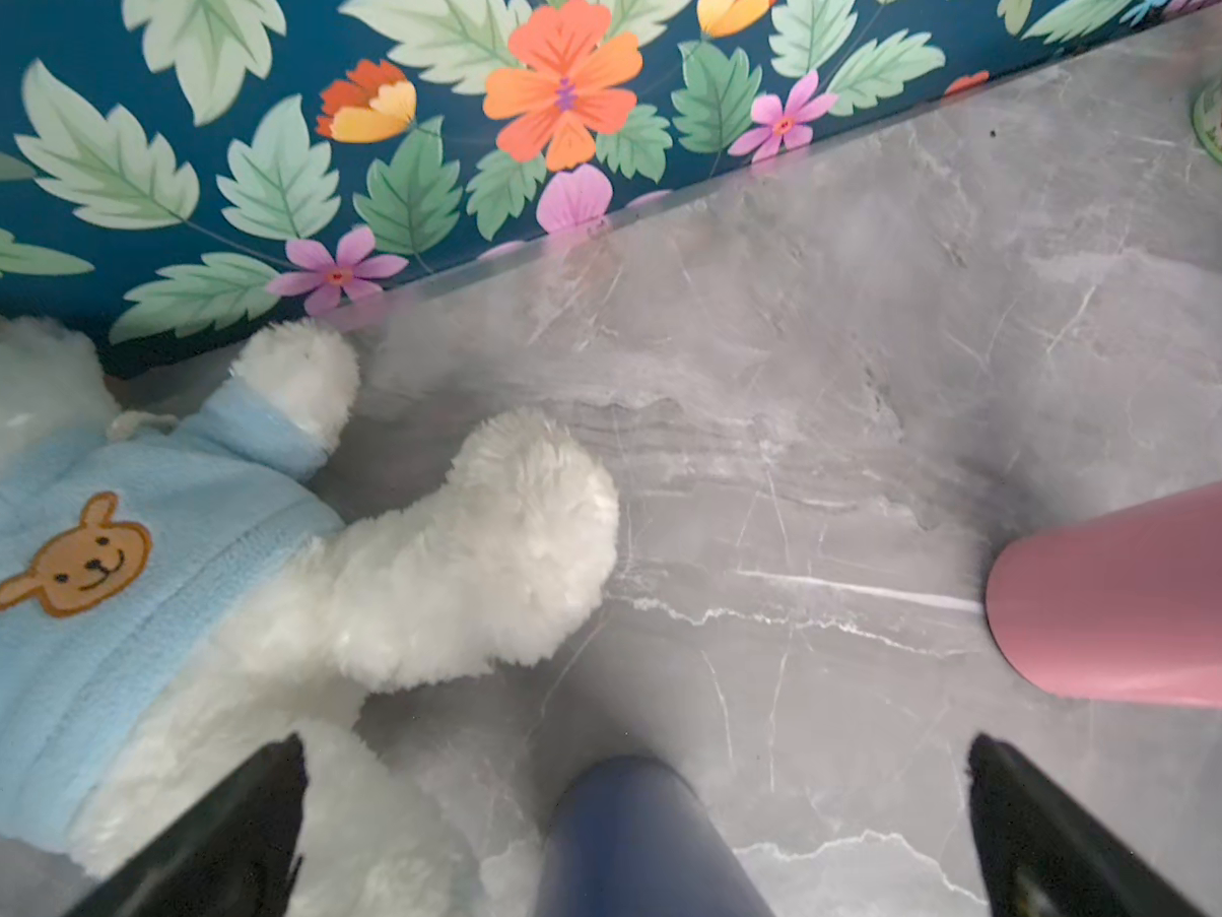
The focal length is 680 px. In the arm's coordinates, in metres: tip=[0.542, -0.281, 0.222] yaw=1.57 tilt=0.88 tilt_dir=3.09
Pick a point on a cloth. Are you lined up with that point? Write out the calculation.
Cloth: at (103, 550)
Where the gripper would land if lowered vertically: (623, 729)
Gap right in the image: about -0.163 m
Gap up in the image: about 0.050 m
Image right, in the arm's axes = (cos(yaw), sin(yaw)) = (cos(1.57), sin(1.57)) = (0.001, 1.000)
Image up, in the arm's axes = (-sin(yaw), cos(yaw)) = (-1.000, 0.001)
Move = gap right * image right + gap up * image up = -0.163 * (0.001, 1.000) + 0.050 * (-1.000, 0.001) = (-0.050, -0.163) m
Target = tip + move = (0.542, -0.281) + (-0.050, -0.163) = (0.492, -0.444) m
Distance to move = sqrt((-0.050)^2 + (-0.163)^2) = 0.170 m
Lined up (within 0.02 m)? 0.170 >= 0.02, so no
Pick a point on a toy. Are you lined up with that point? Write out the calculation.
Toy: at (68, 609)
Where the gripper would land if lowered vertically: (623, 729)
Gap right in the image: about -0.163 m
Gap up in the image: about 0.033 m
Image right, in the arm's axes = (cos(yaw), sin(yaw)) = (cos(1.57), sin(1.57)) = (0.001, 1.000)
Image up, in the arm's axes = (-sin(yaw), cos(yaw)) = (-1.000, 0.001)
Move = gap right * image right + gap up * image up = -0.163 * (0.001, 1.000) + 0.033 * (-1.000, 0.001) = (-0.033, -0.163) m
Target = tip + move = (0.542, -0.281) + (-0.033, -0.163) = (0.509, -0.444) m
Distance to move = sqrt((-0.033)^2 + (-0.163)^2) = 0.166 m
Lined up (within 0.02 m)? 0.166 >= 0.02, so no
